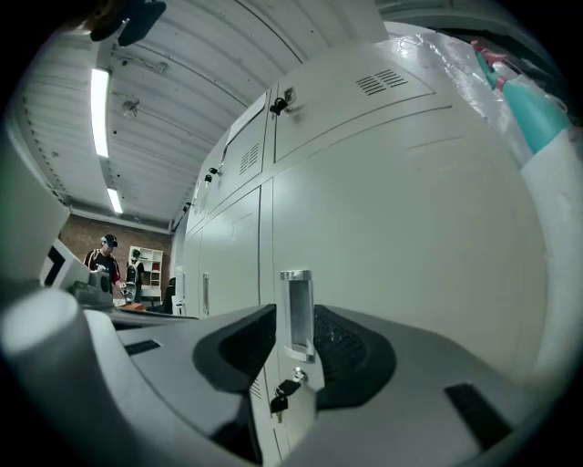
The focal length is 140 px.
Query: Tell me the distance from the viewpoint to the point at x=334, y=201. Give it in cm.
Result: 13.8 cm.
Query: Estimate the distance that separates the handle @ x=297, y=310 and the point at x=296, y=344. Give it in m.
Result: Approximately 0.041 m.
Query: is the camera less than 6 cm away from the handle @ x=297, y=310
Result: Nope
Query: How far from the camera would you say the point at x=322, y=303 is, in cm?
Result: Depth: 12.5 cm.
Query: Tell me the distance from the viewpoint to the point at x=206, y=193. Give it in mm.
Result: 454 mm.
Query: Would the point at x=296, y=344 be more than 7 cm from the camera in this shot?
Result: Yep
